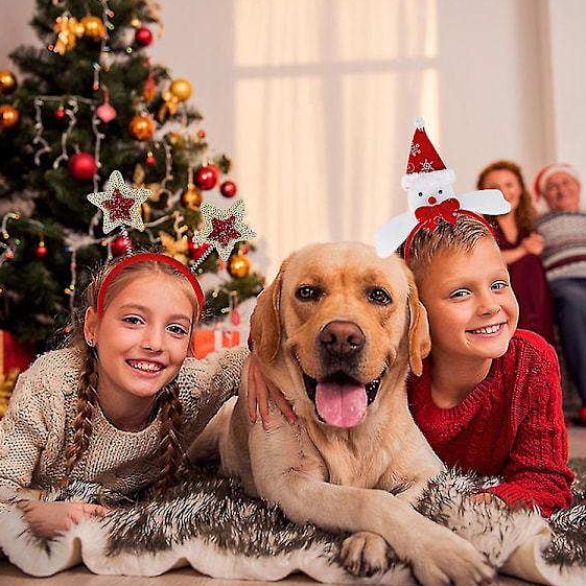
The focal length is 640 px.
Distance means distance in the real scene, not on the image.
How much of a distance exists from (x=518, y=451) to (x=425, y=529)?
588mm

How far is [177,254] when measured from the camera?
3621mm

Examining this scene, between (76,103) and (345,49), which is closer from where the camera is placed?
(76,103)

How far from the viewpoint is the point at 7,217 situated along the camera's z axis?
10.9 ft

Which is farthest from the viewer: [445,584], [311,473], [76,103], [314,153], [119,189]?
[314,153]

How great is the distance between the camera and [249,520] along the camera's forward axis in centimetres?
140

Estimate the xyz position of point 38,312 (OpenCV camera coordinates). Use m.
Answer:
(-1.42, 0.11, 3.55)

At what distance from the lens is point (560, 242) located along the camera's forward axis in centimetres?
443

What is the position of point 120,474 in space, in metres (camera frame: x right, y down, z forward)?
(-0.48, 0.51, 1.79)

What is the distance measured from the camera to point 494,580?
3.63 feet

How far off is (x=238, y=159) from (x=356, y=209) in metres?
1.12

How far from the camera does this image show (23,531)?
1.30m

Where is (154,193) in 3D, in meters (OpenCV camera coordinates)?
(-0.80, -0.57, 3.66)

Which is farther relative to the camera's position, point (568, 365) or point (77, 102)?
point (568, 365)

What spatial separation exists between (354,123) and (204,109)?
1315mm

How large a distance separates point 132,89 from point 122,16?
0.45m

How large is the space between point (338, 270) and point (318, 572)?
0.65 meters

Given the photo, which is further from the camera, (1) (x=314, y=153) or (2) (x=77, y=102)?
(1) (x=314, y=153)

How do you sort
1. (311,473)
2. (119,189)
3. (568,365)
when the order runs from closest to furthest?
1. (311,473)
2. (119,189)
3. (568,365)

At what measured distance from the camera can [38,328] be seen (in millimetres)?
3547

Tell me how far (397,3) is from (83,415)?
503 centimetres

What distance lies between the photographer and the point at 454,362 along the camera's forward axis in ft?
5.54

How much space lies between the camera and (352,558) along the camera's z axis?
118cm
